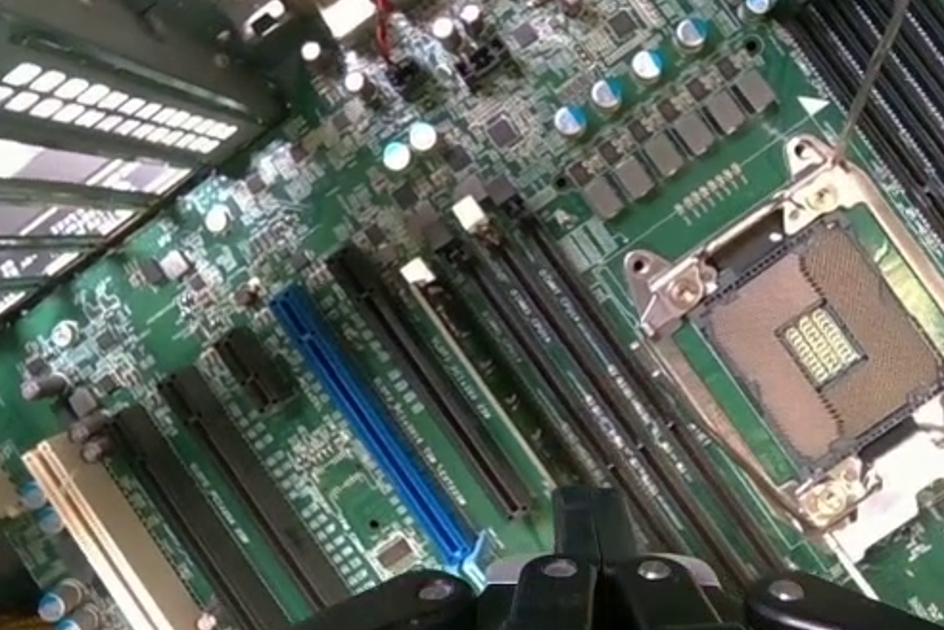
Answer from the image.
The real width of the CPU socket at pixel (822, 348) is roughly 3.1 inches.
